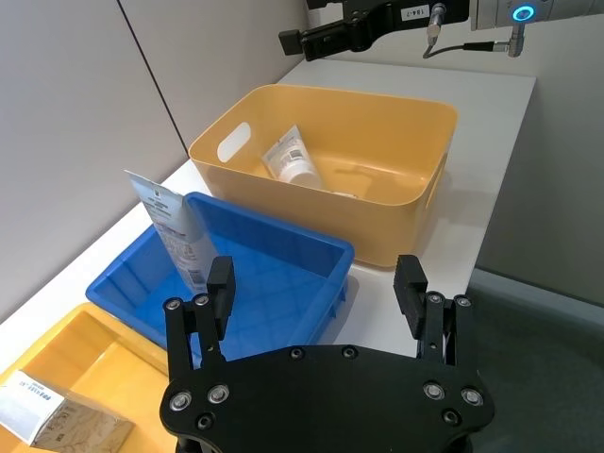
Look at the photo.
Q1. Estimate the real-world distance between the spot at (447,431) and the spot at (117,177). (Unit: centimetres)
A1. 56.8 cm

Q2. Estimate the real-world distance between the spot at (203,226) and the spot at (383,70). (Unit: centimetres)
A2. 65.3 cm

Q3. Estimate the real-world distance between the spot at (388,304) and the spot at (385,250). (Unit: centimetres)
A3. 5.9 cm

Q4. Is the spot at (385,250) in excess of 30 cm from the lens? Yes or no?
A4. yes

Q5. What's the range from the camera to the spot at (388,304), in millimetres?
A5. 403 mm

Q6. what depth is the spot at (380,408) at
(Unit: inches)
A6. 4.1 in

